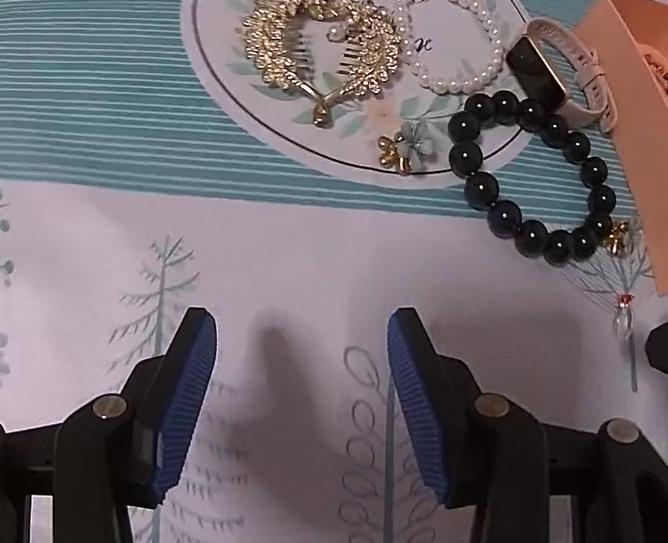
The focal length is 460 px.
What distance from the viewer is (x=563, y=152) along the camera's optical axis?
20.8cm

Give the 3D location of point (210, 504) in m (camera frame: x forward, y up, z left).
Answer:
(0.146, -0.086, 0.042)

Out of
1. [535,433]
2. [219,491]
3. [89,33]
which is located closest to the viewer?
[535,433]

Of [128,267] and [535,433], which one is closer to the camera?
[535,433]

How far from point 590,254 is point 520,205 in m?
0.04

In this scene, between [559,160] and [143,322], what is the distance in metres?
0.20

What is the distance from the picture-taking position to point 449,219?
0.618 feet

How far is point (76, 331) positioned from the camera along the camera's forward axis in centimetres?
14.9

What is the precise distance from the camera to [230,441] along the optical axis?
0.500ft

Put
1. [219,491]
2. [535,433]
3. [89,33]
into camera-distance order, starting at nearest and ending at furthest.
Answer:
[535,433] → [219,491] → [89,33]

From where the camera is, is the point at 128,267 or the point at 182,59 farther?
the point at 182,59

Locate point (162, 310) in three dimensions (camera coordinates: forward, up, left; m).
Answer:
(0.158, -0.016, 0.062)

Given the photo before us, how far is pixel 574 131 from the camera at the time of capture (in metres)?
0.22

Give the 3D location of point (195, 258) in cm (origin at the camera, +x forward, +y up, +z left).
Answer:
(16.4, 0.4, 5.1)

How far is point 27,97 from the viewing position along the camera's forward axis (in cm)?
16.4

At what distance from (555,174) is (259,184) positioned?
14.4cm

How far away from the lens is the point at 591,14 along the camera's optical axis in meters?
0.21

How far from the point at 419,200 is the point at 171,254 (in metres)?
0.10

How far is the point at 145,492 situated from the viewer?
69 mm

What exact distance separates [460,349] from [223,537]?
115 mm

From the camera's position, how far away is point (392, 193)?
0.610 ft

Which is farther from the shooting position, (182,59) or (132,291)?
(182,59)

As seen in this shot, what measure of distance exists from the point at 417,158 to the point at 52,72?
175mm
